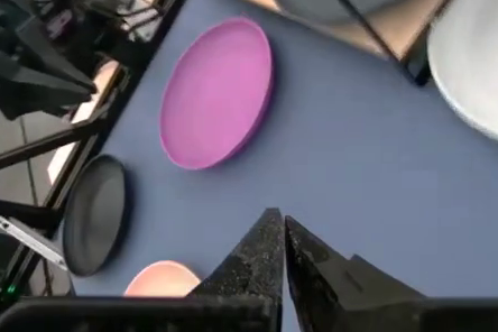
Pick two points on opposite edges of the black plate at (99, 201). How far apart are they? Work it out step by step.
True size ~ 18.8 cm
Edges: (89, 275), (104, 155)
Size in pixels = sqrt((104 - 89)**2 + (275 - 155)**2) = 121 px
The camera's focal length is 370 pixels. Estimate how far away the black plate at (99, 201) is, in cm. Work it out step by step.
Depth = focal length * true size / size in pixels = 370 * 18.8 / 121 = 57.5 cm
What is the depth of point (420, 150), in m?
0.278
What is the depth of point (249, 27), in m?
0.425
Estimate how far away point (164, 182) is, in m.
0.494
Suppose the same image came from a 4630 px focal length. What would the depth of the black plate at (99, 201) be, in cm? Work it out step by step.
Depth = focal length * true size / size in pixels = 4630 * 18.8 / 121 = 719.4 cm
